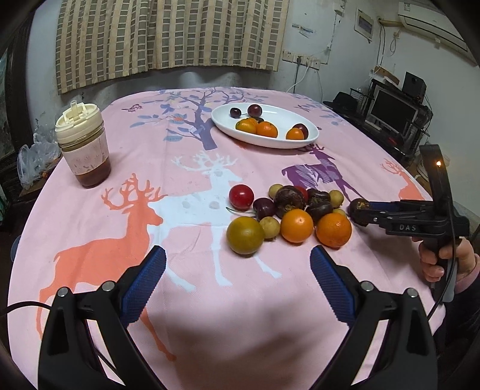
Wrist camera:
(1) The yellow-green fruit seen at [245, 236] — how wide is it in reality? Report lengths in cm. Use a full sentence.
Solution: The estimated width of the yellow-green fruit seen at [245, 236] is 3.6 centimeters.
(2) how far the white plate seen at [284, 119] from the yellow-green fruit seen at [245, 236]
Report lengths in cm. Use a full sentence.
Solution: The direct distance between the white plate seen at [284, 119] and the yellow-green fruit seen at [245, 236] works out to 40.9 centimeters.
